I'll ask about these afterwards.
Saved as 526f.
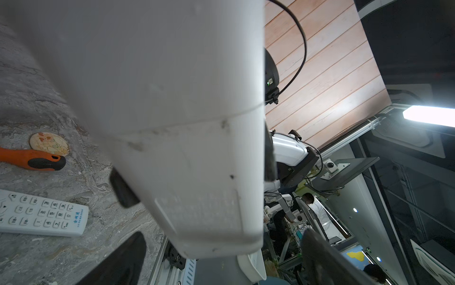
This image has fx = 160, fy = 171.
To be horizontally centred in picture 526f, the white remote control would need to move right.
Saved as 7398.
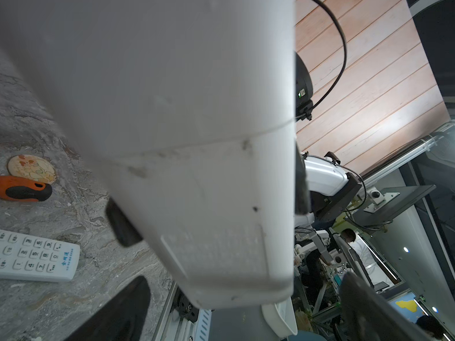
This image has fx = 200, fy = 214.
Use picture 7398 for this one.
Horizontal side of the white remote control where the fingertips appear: right
